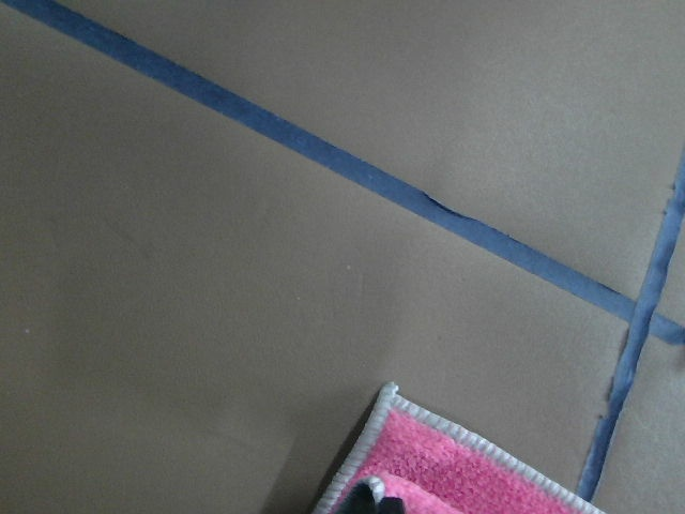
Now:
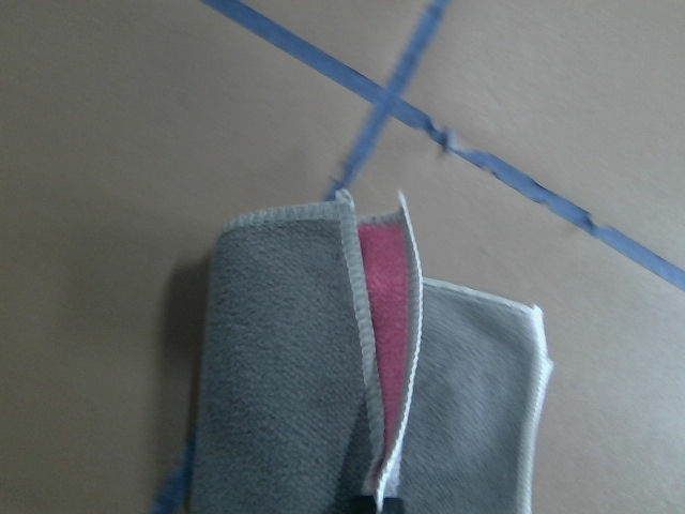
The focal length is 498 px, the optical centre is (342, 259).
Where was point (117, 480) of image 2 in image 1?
out of view
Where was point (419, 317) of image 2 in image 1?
out of view
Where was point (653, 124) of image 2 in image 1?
out of view
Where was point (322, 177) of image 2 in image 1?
[590, 416]
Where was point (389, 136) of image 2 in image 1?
[650, 358]
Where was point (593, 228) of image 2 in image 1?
out of view
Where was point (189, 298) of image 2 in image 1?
out of view
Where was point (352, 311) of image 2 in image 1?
out of view
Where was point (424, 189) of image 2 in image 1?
out of view
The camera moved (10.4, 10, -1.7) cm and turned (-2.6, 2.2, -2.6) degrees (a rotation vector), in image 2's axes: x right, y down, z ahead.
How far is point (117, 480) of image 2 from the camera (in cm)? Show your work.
Match in image 1: out of view, so can't triangulate
Estimated depth ≈ 20.2 cm
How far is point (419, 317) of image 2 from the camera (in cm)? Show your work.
Match in image 1: out of view, so can't triangulate
Estimated depth ≈ 18.5 cm
